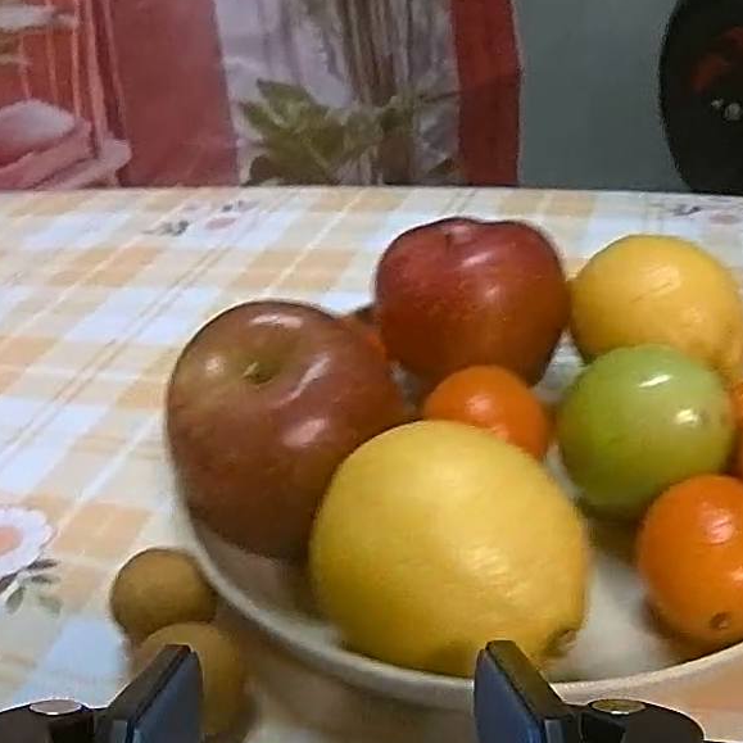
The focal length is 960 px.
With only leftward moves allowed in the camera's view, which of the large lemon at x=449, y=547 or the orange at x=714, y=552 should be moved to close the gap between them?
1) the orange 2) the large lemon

1) the orange

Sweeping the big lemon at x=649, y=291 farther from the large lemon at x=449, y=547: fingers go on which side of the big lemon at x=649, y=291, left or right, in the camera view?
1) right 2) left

2) left

